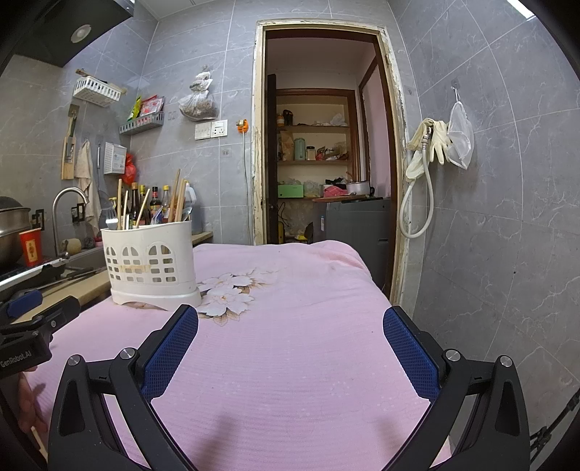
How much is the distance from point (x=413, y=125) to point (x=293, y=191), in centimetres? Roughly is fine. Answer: 142 centimetres
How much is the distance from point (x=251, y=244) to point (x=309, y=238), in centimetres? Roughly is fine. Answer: 106 centimetres
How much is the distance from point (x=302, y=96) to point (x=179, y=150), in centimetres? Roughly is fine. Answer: 172 centimetres
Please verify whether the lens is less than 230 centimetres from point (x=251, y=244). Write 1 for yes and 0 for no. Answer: 1
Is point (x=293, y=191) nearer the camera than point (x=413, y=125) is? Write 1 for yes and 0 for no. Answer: 0
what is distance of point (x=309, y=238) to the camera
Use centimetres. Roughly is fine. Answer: 205 centimetres
